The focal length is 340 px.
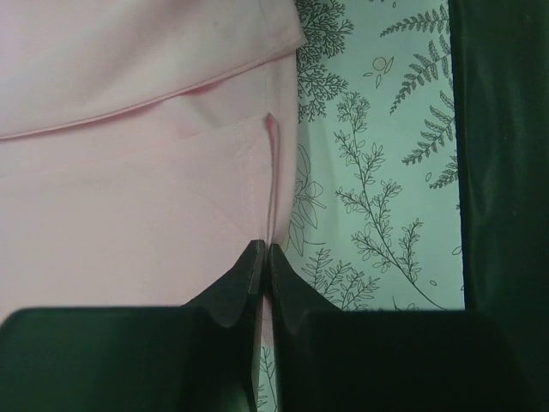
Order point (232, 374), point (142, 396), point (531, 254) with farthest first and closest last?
point (531, 254) > point (232, 374) > point (142, 396)

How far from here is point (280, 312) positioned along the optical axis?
75 millimetres

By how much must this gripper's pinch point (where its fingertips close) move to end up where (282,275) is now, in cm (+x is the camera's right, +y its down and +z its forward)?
(0.6, 0.2, -4.6)

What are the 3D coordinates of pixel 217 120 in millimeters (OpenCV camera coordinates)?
(-28, -49, 188)

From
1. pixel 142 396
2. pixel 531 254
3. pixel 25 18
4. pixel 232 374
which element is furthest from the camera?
pixel 25 18

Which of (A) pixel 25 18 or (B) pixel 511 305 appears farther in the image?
(A) pixel 25 18

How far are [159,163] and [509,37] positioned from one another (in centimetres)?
20.3

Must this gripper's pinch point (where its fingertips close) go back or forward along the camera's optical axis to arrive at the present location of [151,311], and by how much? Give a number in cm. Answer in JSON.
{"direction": "back", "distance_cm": 11.5}

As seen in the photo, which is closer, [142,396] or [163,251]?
[142,396]

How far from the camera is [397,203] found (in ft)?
0.604

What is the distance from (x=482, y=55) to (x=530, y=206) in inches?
3.35

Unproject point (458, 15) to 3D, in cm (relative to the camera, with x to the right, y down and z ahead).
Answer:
(10.4, -10.5, 18.0)

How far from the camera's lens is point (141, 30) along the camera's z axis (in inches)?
7.42

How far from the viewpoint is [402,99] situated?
0.184m

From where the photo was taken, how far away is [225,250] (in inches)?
7.41

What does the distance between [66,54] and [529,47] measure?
0.258 m

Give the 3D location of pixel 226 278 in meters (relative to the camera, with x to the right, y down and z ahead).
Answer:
(-0.012, 0.021, 0.100)

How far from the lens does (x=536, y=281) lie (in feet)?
0.581

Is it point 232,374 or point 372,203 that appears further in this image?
point 372,203

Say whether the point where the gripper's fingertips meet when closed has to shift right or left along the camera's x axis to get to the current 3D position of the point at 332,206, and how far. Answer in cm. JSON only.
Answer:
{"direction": "right", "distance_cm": 3.7}

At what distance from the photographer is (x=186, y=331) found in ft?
0.106

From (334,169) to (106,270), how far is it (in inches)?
5.73

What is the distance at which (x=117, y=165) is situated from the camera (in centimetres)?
19.6

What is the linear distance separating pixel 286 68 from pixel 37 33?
15.3 centimetres

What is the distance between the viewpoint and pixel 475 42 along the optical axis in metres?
0.180

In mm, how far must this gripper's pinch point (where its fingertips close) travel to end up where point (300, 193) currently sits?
52

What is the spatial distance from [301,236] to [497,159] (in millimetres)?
113
